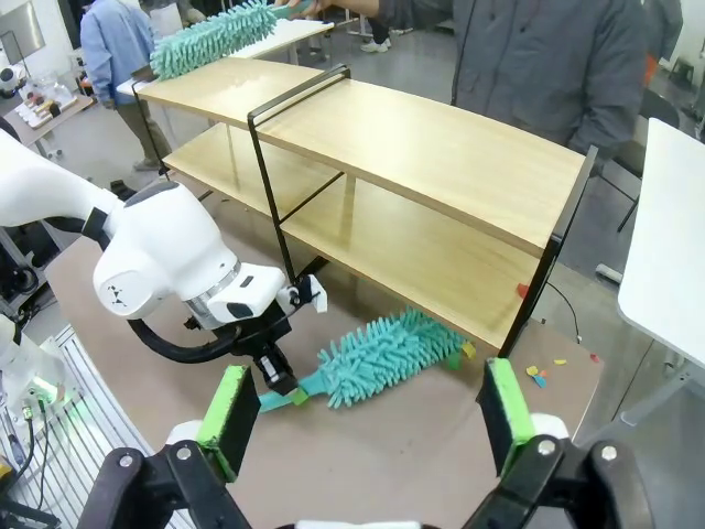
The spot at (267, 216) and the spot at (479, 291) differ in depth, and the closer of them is the spot at (479, 291).
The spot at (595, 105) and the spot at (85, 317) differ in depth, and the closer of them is the spot at (595, 105).
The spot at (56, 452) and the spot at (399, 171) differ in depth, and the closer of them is the spot at (399, 171).
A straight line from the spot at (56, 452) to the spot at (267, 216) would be 28.8 inches long.
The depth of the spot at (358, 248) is 23.3 inches.
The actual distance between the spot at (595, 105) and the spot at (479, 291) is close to 18.7 inches.
